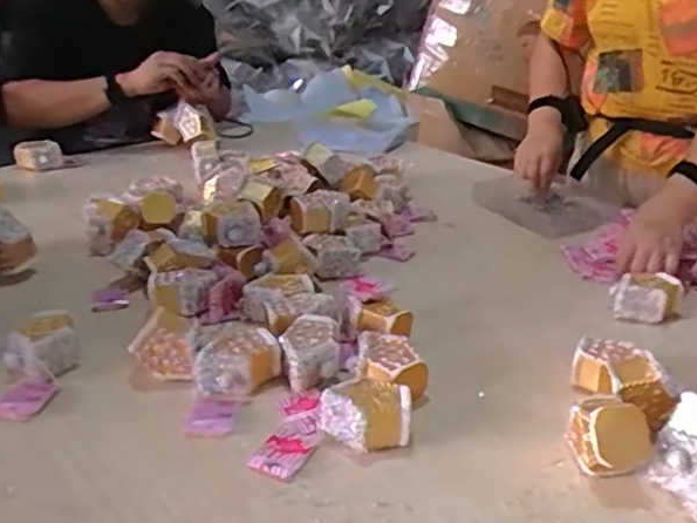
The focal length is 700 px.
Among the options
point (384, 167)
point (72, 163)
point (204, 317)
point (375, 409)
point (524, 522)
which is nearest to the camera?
point (524, 522)

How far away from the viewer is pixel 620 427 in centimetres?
61.2

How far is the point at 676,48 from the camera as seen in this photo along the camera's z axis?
3.865ft

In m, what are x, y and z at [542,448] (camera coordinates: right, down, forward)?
(0.192, 0.185, 0.688)

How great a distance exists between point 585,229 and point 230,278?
0.640m

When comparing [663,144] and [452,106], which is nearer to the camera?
[663,144]

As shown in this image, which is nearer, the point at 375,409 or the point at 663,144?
the point at 375,409

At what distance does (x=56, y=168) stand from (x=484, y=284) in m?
1.102

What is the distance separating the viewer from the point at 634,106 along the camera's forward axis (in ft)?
4.121

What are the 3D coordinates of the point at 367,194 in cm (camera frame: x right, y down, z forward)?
(3.3, -11.7, 121.5)

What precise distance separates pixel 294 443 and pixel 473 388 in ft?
0.719

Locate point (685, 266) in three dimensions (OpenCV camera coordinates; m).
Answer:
(0.493, 0.008, 1.014)

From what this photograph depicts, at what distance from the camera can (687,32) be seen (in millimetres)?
1160

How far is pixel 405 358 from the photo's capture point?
0.761m

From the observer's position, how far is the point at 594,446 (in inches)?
24.63

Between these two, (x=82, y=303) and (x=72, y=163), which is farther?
(x=72, y=163)

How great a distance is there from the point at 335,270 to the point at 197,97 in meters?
0.869

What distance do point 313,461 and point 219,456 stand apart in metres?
0.093

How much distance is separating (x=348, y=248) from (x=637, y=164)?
1.910ft

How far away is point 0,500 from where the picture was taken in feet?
2.145

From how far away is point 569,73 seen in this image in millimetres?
1507

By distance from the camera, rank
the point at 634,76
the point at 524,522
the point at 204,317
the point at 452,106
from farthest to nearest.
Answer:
the point at 452,106, the point at 634,76, the point at 204,317, the point at 524,522

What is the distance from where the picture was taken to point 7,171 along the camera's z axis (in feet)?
5.502
